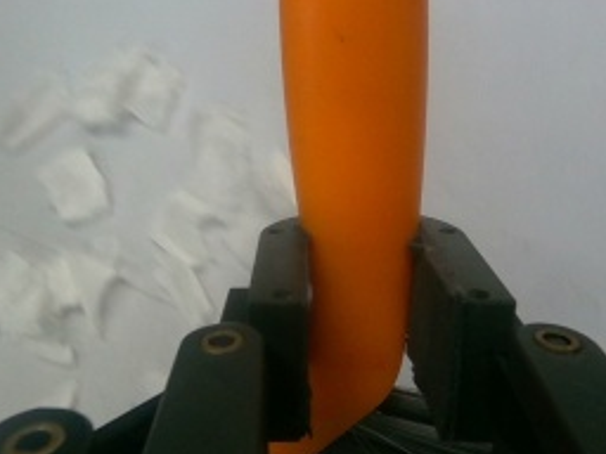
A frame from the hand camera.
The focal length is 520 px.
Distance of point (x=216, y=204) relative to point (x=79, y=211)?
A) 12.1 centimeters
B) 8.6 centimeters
B
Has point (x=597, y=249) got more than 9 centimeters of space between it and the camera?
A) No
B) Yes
B
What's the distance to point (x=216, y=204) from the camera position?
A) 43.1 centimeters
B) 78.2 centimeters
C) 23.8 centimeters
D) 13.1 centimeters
C
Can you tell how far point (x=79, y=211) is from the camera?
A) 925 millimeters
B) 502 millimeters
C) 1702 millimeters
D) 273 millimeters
D
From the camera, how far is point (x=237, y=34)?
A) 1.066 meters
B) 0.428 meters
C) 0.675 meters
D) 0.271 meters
D
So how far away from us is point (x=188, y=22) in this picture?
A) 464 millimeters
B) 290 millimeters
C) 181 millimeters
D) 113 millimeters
B
